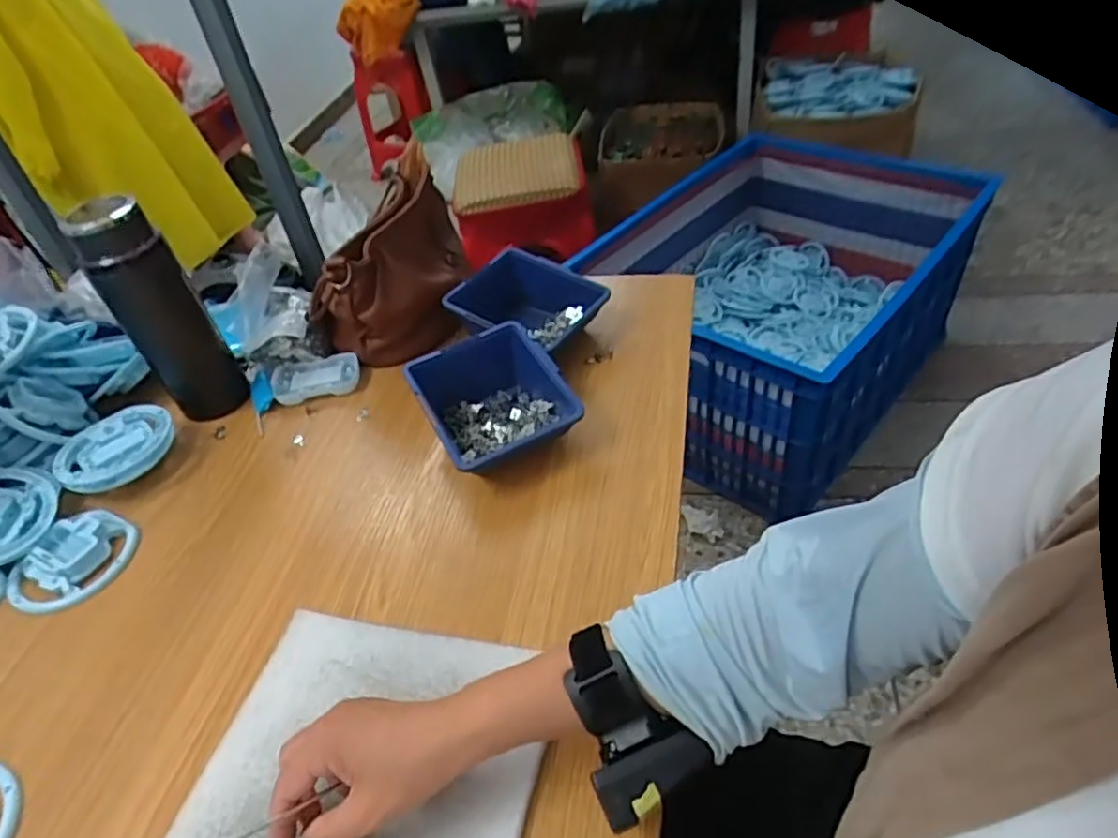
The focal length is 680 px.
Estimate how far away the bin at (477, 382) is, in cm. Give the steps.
Edge pixels: (431, 423), (557, 366)
Actual size: about 12.5 cm
Size in pixels = sqrt((557 - 431)^2 + (423 - 366)^2) = 138 px
Distance = focal length * actual size / size in pixels = 680 * 12.5 / 138 = 61.6 cm
